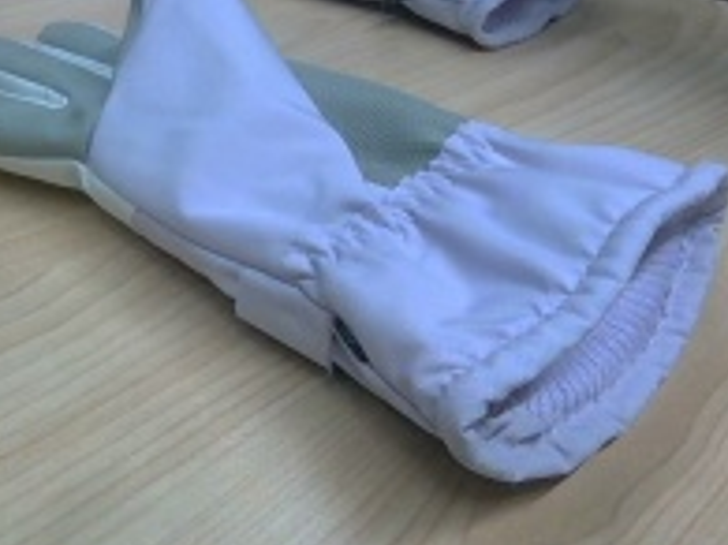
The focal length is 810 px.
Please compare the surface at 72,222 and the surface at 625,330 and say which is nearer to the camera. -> The surface at 625,330 is closer to the camera.
